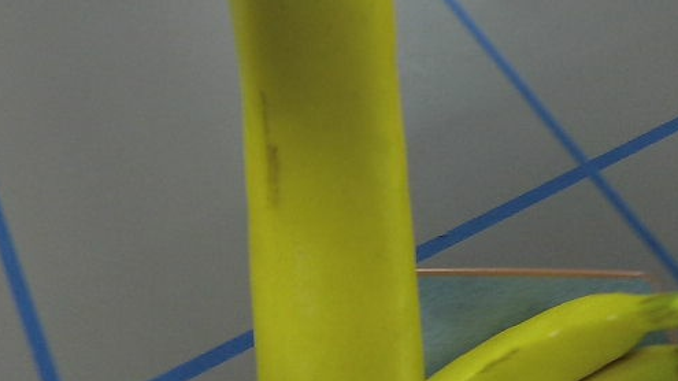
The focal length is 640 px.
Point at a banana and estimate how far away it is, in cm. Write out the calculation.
Location: (332, 251)
Edge pixels: (244, 126), (400, 114)
Span in pixels = sqrt((400 - 244)^2 + (126 - 114)^2) = 156 px
True span ≈ 3.1 cm
Depth = focal length * true span / span in pixels = 640 * 3.1 / 156 = 12.7 cm
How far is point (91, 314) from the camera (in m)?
0.40
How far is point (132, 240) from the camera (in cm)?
42.4
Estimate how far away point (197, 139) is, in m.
0.47
